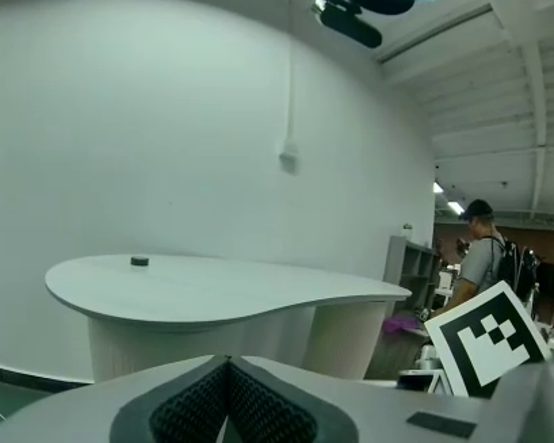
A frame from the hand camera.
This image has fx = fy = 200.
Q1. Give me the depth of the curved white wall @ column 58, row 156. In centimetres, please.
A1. 51.7 centimetres

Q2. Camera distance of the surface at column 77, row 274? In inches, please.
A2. 10.3 inches

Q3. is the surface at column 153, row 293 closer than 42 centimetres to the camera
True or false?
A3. true

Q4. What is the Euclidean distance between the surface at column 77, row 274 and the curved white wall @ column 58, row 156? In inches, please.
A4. 25.6 inches

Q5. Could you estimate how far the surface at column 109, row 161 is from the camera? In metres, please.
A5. 0.629 metres

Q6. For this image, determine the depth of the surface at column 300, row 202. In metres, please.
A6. 1.081 metres

